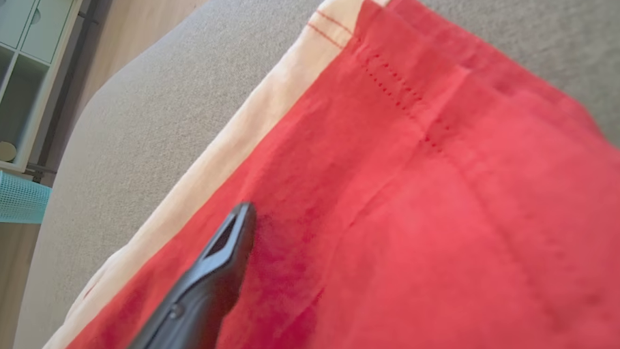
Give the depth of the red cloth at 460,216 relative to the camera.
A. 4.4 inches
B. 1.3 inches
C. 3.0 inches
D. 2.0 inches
C

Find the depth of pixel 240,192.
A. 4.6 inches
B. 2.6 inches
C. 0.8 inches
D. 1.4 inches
A

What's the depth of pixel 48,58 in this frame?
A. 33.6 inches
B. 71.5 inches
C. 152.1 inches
B

